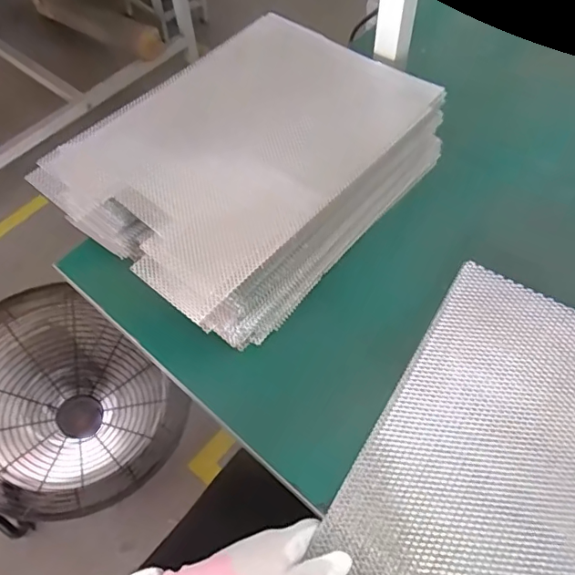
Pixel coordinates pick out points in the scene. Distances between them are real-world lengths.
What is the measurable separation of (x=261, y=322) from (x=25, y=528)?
857 mm

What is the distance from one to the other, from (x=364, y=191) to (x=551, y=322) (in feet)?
0.714

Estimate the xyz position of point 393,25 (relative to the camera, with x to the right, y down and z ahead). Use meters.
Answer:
(0.115, -0.285, 0.572)

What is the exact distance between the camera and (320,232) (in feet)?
1.643

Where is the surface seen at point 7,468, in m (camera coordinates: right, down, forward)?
(-0.481, 0.312, 0.893)

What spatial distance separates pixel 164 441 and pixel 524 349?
2.562 ft

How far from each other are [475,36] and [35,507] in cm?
106.4

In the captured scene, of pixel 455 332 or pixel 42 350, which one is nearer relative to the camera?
pixel 455 332

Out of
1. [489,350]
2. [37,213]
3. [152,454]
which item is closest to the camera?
[489,350]

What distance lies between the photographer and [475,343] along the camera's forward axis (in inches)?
19.11

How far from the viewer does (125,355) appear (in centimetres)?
97.3

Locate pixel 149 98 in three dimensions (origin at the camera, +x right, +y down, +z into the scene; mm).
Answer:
(-152, -209, 579)

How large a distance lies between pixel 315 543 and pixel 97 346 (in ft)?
2.160

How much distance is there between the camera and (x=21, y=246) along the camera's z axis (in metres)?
1.580

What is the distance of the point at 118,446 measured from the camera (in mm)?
1007

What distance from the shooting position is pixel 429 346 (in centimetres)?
48.3

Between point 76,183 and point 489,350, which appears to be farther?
point 76,183

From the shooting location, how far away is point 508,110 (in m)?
0.741

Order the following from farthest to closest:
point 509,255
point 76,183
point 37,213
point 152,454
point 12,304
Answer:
point 37,213 → point 152,454 → point 12,304 → point 509,255 → point 76,183

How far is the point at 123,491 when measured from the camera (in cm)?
105.2

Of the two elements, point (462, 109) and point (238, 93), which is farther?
point (462, 109)

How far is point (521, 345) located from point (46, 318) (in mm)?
768

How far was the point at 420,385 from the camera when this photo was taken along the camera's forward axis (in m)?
0.464
